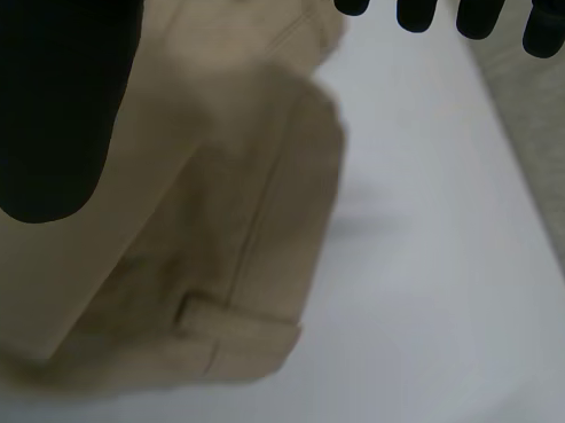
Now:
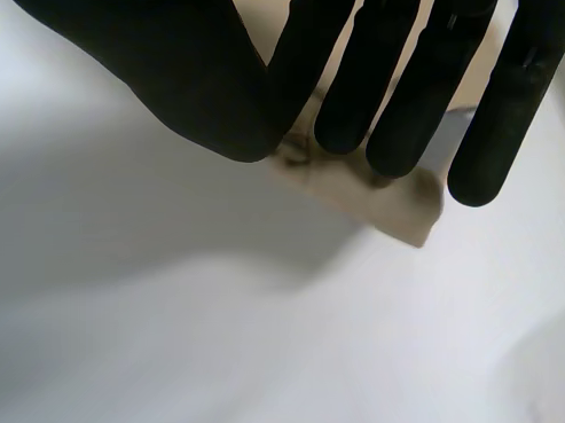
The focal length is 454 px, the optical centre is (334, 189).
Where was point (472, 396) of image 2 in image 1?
out of view
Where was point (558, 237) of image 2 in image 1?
[499, 317]
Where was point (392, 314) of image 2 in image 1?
[221, 397]
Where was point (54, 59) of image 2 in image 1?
out of view
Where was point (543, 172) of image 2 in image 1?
[487, 243]
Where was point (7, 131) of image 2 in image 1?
out of view
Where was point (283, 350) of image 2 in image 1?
out of view
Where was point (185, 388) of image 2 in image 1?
out of view
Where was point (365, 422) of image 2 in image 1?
out of view
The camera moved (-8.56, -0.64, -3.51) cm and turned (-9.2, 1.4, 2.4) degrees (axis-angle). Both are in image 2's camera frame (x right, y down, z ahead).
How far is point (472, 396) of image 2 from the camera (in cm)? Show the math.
In image 1: out of view, so can't triangulate
Estimated depth ≈ 27.8 cm
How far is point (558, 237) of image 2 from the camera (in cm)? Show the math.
In image 1: (499, 317)
Lens distortion: small
With the camera's turn undone = (499, 317) rotated by (9.2, -1.4, -2.4) degrees = (485, 234)
Shift in x = 485 − 558 = -73 px
Pixels from centre = 485 − 334 = 151 px
Depth = (focal length × move right − pixels from centre × move ahead) ÷ shift = (454 × (-8.56) − 151 × (-3.51)) ÷ (-73) = (-3886.24 − (-530.01)) ÷ (-73) = -3356.23 ÷ (-73) = 46.0 cm
